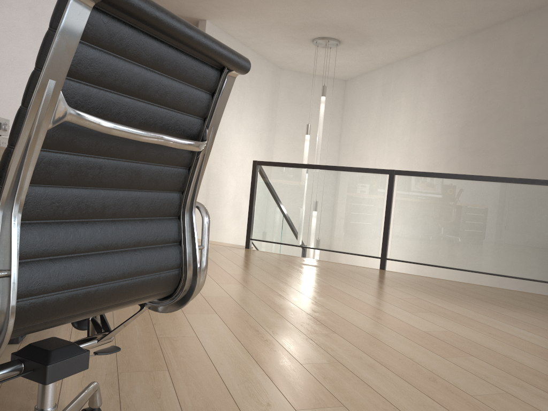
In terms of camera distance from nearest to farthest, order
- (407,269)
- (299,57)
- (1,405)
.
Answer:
(1,405), (407,269), (299,57)

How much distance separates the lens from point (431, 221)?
4.56 metres

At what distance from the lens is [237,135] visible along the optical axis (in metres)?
6.81

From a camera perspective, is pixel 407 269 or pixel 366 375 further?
pixel 407 269

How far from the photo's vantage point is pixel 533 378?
204 centimetres

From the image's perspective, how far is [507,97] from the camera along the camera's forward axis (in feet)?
16.2

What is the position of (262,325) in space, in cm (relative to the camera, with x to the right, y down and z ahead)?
(-6, 62, 246)

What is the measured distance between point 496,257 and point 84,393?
13.1ft

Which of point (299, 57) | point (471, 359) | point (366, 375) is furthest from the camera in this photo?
point (299, 57)

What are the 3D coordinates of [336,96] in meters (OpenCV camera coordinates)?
(1.09, -1.91, 8.28)

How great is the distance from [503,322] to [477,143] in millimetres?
2836

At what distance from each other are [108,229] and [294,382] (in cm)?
113

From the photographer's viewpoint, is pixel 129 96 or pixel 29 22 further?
pixel 29 22

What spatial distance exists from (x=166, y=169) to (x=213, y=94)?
0.64ft

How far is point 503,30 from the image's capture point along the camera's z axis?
5.06m

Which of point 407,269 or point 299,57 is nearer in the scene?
point 407,269

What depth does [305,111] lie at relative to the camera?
319 inches

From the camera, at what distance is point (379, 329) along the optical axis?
2582 mm

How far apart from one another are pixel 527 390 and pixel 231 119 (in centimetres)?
536

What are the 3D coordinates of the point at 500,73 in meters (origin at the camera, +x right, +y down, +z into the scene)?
(2.41, -1.40, 5.05)

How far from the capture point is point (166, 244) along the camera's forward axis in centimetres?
105

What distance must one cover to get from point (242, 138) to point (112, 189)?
6.15 m

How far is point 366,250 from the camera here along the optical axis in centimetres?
483
